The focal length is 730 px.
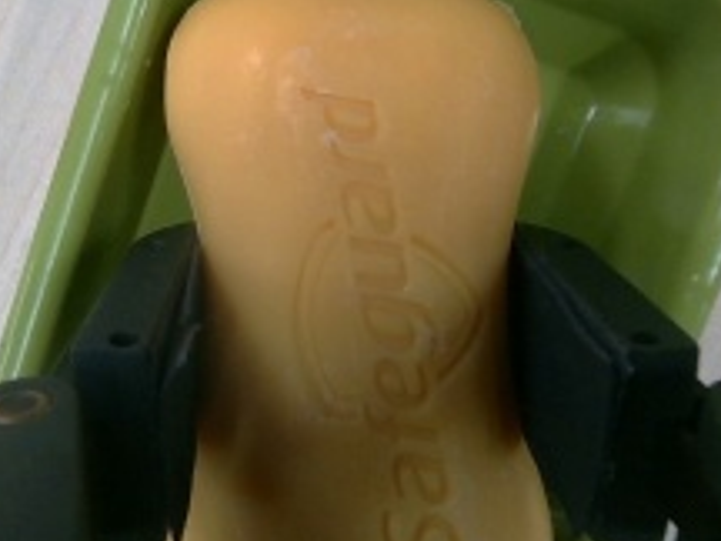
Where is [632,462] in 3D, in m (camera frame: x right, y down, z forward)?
(0.027, 0.019, 0.076)

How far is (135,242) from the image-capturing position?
0.323 ft

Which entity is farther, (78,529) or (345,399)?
(345,399)

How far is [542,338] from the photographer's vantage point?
0.086 metres

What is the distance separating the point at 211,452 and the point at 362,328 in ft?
0.080

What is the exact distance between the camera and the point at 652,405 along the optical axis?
7.3cm

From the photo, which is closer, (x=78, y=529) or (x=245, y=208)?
(x=78, y=529)

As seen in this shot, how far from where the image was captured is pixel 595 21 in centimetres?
11.6

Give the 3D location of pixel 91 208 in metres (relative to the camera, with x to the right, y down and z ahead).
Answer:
(-0.037, -0.008, 0.095)

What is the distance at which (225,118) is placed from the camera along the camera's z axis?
0.261 ft

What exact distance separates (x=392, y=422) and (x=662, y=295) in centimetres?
4.8

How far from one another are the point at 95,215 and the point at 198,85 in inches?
1.10

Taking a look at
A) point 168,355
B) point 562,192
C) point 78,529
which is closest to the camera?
point 78,529

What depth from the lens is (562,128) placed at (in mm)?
126

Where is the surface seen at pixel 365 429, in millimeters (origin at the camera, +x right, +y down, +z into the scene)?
(0, 18, 82)

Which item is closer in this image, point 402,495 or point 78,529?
point 78,529

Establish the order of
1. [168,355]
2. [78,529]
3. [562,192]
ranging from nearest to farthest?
1. [78,529]
2. [168,355]
3. [562,192]

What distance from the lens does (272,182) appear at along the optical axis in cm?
8.0

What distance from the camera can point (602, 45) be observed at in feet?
0.391

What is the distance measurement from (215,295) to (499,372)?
0.035m

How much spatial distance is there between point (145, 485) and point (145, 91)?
0.156 feet

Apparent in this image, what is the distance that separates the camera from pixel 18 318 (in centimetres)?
9.5
